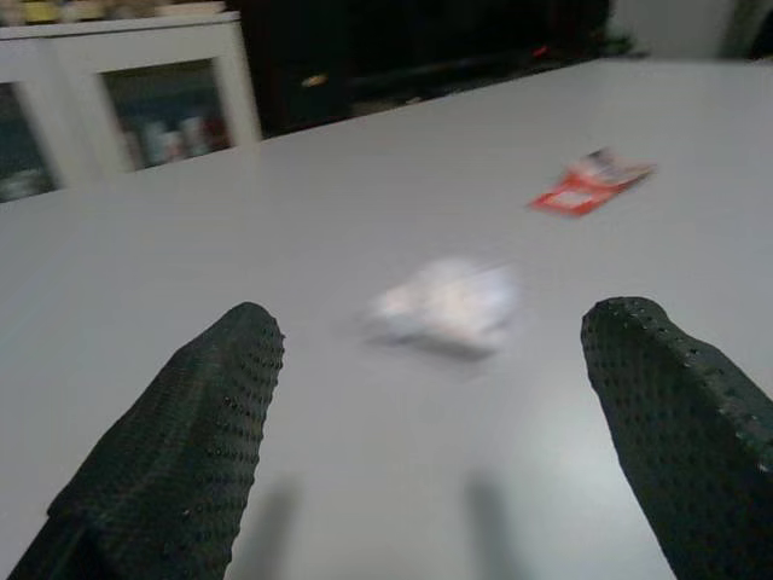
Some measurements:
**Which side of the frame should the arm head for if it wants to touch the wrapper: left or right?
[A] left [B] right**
B

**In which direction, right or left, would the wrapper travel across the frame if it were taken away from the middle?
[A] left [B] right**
B

